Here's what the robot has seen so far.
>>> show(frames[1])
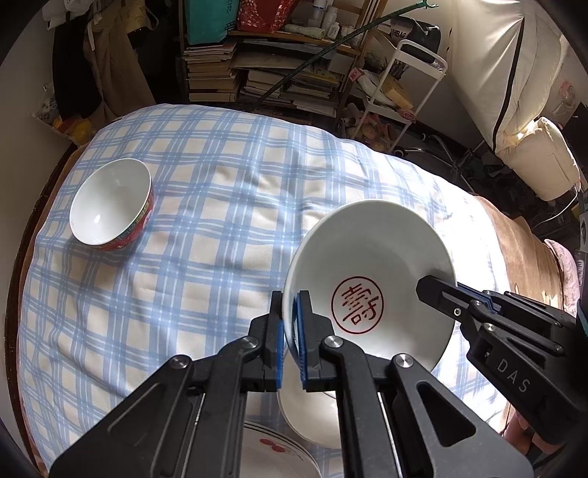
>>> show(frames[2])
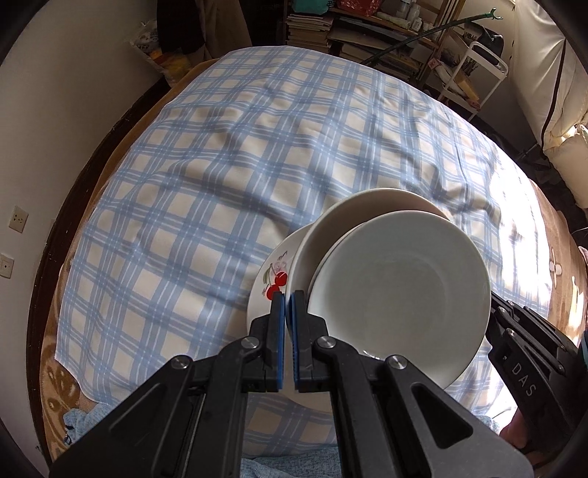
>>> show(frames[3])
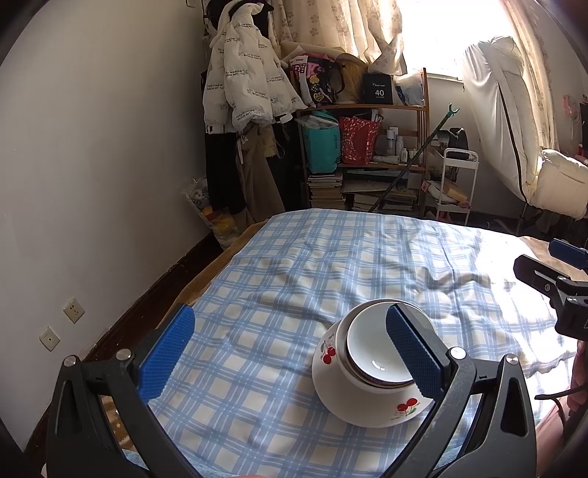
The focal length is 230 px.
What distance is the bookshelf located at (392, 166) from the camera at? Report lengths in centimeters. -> 105.0 cm
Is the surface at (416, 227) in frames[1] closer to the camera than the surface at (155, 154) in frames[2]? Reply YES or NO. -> YES
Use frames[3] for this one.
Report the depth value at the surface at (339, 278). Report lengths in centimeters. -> 42.4 cm
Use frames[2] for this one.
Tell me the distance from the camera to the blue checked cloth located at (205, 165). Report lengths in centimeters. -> 24.8 cm
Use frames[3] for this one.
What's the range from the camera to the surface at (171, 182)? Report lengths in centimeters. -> 107.2 cm
